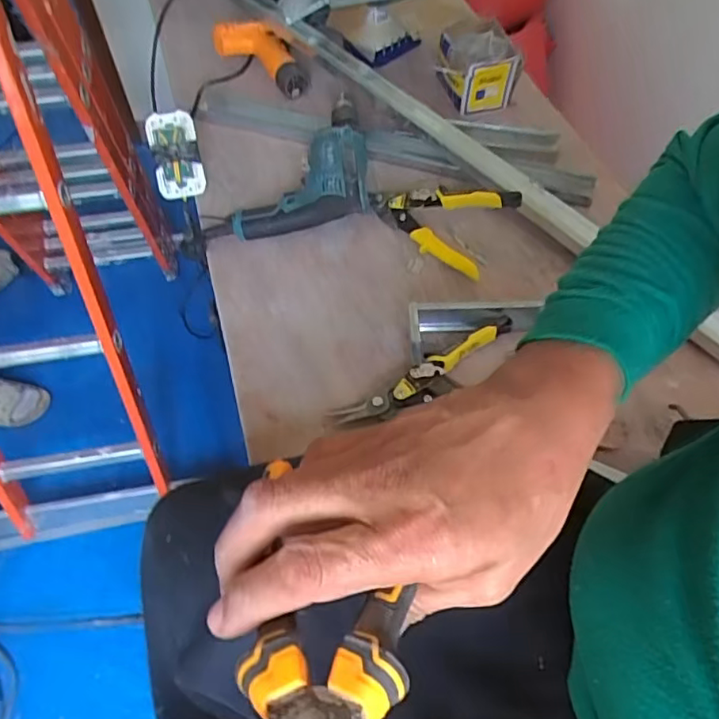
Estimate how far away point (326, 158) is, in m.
0.772
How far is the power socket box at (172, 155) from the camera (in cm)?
84.7
